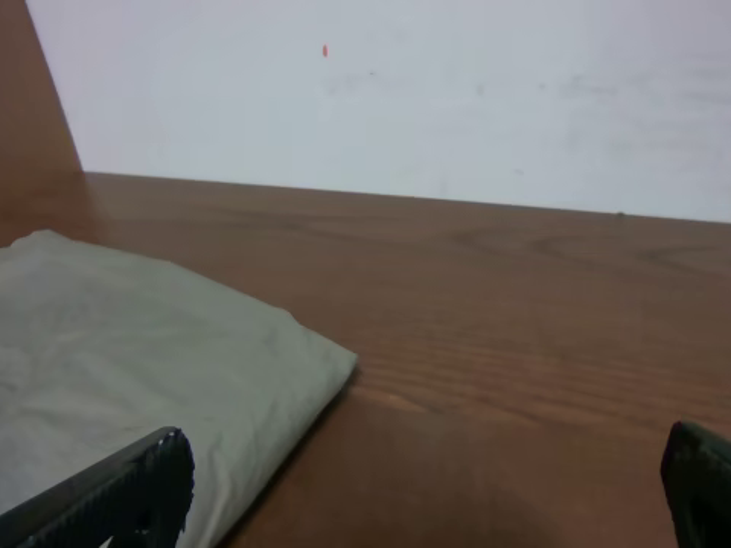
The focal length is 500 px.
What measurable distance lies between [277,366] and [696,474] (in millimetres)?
243

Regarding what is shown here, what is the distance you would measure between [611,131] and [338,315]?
1.213ft

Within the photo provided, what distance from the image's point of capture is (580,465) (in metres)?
0.28

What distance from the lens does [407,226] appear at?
1.809ft

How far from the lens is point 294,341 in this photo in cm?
31.4

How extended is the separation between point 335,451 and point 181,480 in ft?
0.69

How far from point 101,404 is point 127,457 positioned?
0.20 meters

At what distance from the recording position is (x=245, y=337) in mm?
306

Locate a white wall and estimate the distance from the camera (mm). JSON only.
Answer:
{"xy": [506, 92], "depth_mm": 531}

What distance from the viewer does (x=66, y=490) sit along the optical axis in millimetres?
72

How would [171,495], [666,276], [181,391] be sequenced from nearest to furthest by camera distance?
[171,495] < [181,391] < [666,276]

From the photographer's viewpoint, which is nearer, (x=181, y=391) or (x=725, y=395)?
(x=181, y=391)

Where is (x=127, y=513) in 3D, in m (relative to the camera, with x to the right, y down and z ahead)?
(-0.037, 0.037, 0.080)

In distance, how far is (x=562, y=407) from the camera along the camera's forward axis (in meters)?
0.32

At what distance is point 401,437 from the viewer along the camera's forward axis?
0.30m

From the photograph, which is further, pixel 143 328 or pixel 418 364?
pixel 418 364

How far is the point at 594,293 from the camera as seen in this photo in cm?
42.7

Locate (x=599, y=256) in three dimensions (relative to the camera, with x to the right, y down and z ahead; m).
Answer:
(0.239, -0.018, 0.484)
